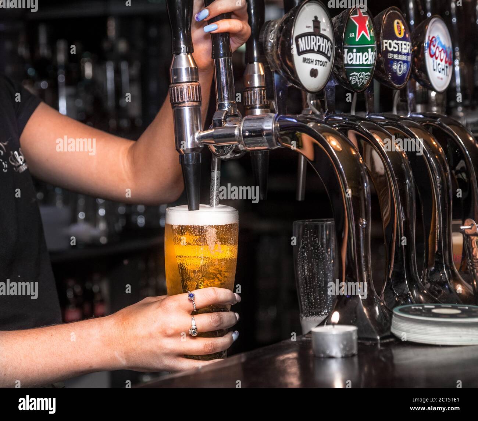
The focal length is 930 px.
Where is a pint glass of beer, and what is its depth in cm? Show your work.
Location: (202, 255)
Edge pixels: (200, 206), (206, 358)
Size in the image = √((206 - 200)² + (358 - 206)²) = 152 px
Real size ≈ 15.9 cm
Distance = focal length × real size / size in the image = 930 × 15.9 / 152 = 97.3 cm
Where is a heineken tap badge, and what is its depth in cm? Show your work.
Location: (355, 48)
Edge pixels: (355, 7), (355, 91)
Size in the image = 91 - 7 = 84 px
Real size ≈ 9.4 cm
Distance = focal length × real size / size in the image = 930 × 9.4 / 84 = 104.1 cm
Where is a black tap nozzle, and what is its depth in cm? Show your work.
Location: (191, 178)
Edge pixels: (189, 153), (194, 210)
Size in the image = √((194 - 189)² + (210 - 153)²) = 57 px
Real size ≈ 5.8 cm
Distance = focal length × real size / size in the image = 930 × 5.8 / 57 = 94.6 cm
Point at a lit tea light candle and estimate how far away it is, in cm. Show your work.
Location: (334, 339)
Edge pixels: (312, 340), (356, 338)
Size in the image = √((356 - 312)² + (340 - 338)²) = 44 px
Real size ≈ 4.1 cm
Distance = focal length × real size / size in the image = 930 × 4.1 / 44 = 86.7 cm
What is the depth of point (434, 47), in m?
1.173
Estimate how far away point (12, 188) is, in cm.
135.1
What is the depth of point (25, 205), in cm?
138.1
